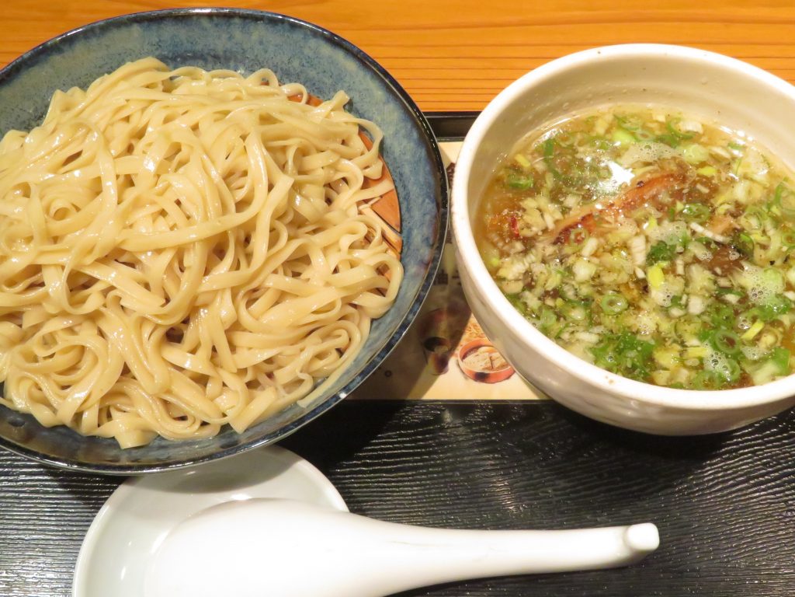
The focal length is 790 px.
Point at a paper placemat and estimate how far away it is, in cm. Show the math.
Location: (447, 344)
Opposite edges: (447, 144), (447, 397)
Apparent span = 397 - 144 = 253 px
True span ≈ 10.5 cm
Depth = focal length × true span / apparent span = 790 × 10.5 / 253 = 32.8 cm
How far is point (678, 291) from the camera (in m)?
0.29
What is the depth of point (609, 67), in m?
0.30
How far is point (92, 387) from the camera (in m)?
0.30
